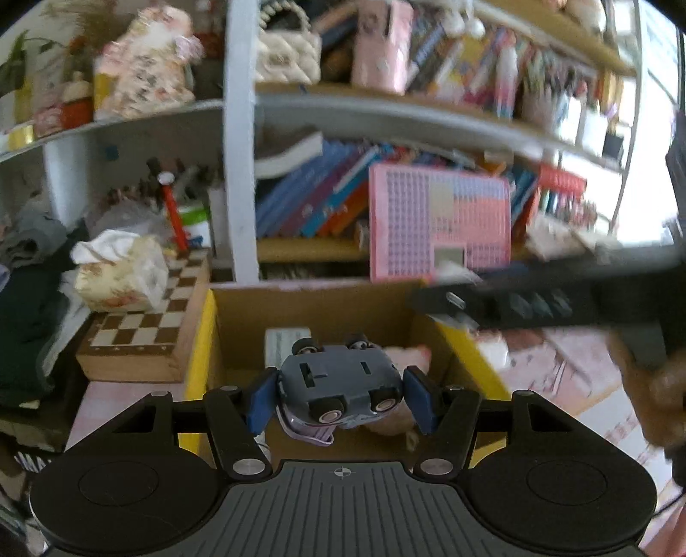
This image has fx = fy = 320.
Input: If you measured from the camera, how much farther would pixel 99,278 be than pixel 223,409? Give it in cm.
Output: 23.5 cm.
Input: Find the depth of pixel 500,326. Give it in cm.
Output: 10.6 cm.
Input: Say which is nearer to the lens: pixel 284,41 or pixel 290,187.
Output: Pixel 284,41.
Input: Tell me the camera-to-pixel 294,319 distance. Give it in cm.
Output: 34.2 cm.
